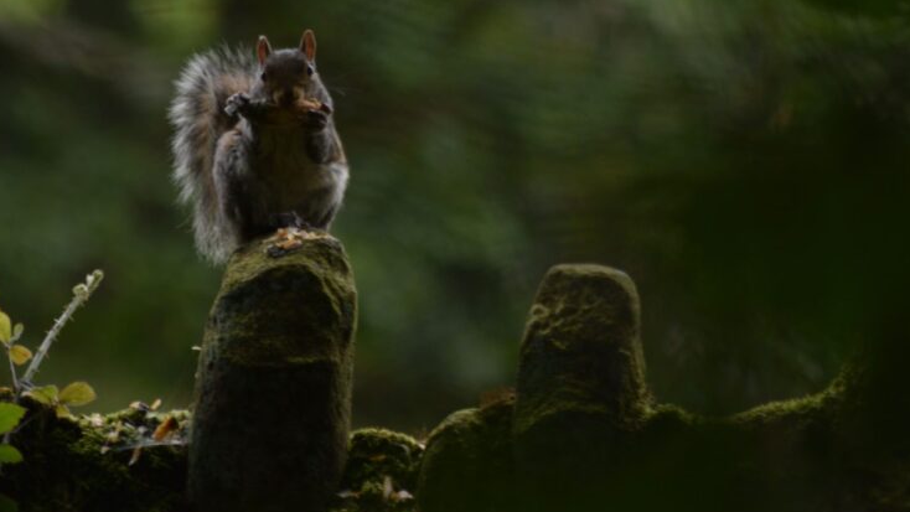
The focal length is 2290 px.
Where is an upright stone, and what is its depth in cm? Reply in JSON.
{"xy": [275, 388], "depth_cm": 199.1}
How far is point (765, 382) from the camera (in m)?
1.17
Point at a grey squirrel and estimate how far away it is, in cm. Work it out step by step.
Pixel: (254, 145)
Opposite edges: (249, 238), (260, 37)
Apparent size = sqrt((260 - 249)**2 + (238 - 37)**2) = 201 px
Real size ~ 22.7 cm
Distance = focal length * real size / apparent size = 2290 * 22.7 / 201 = 258.6 cm
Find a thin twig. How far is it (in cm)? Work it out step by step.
Pixel: (62, 321)
Opposite edges: (21, 384), (98, 269)
Apparent size = sqrt((98 - 21)**2 + (384 - 269)**2) = 138 px
Real size ~ 13.1 cm
Distance = focal length * real size / apparent size = 2290 * 13.1 / 138 = 217.4 cm
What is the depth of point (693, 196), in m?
1.17
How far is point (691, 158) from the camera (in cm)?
118.4
